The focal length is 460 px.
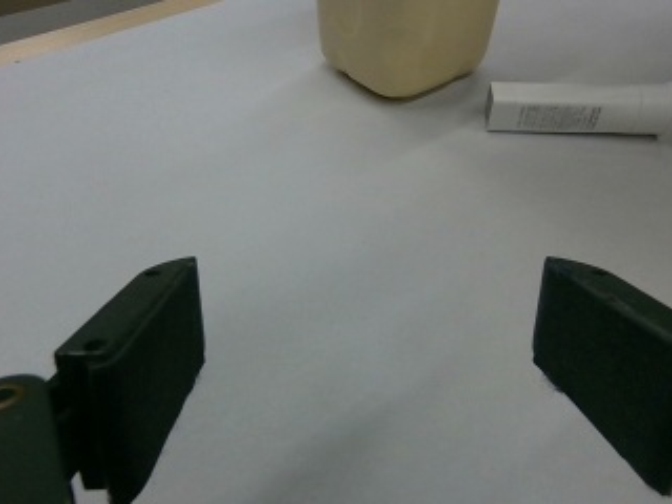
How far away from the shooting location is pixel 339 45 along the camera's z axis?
26.4 centimetres

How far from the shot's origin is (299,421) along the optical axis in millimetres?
143

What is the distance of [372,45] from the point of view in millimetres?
241

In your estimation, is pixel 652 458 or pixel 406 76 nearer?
pixel 652 458

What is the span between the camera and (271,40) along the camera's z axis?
327 millimetres

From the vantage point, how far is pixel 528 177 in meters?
0.221

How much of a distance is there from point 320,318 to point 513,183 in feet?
0.387

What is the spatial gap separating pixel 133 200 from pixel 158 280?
0.477 ft

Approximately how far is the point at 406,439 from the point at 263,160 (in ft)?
0.500

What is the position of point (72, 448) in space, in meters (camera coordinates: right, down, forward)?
(-0.038, 0.028, 0.065)

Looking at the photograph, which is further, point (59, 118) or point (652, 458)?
point (59, 118)

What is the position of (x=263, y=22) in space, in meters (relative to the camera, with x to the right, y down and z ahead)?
(-0.056, -0.178, 0.350)

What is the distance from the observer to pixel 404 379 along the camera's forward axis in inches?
5.99

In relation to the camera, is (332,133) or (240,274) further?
(332,133)

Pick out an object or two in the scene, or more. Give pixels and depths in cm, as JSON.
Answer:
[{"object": "cup", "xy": [408, 49], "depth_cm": 23.6}]

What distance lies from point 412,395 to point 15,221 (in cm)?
19.1

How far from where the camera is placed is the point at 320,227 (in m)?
0.201

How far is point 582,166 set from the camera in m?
0.225
